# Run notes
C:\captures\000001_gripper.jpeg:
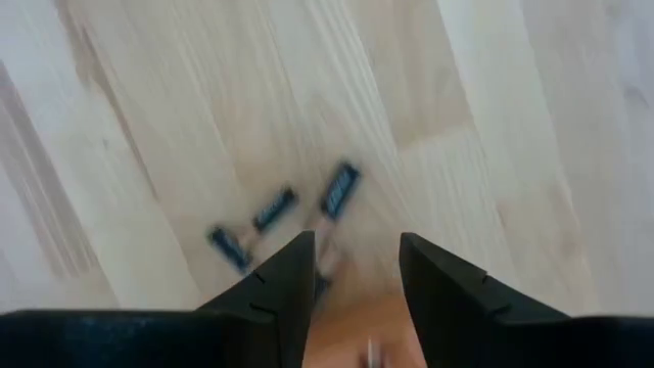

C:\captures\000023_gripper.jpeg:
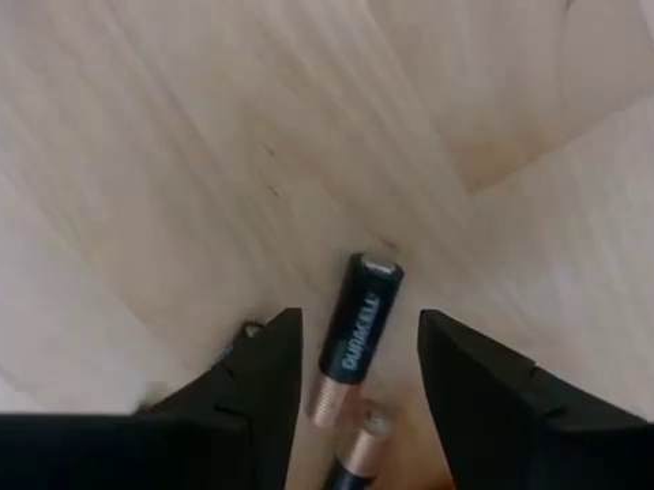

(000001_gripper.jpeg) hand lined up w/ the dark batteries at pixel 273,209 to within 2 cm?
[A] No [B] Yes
[A] No
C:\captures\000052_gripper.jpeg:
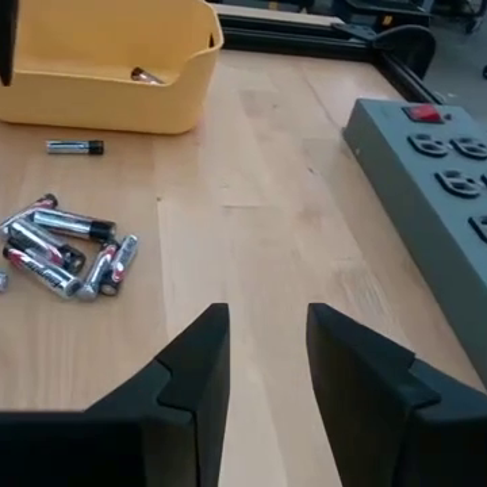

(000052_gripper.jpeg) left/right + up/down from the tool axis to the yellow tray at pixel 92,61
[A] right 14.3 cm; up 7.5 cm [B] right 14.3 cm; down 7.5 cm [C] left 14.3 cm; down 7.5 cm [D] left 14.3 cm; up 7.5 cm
[D] left 14.3 cm; up 7.5 cm
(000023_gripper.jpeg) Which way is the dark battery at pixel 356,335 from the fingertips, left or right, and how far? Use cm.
left 0.2 cm
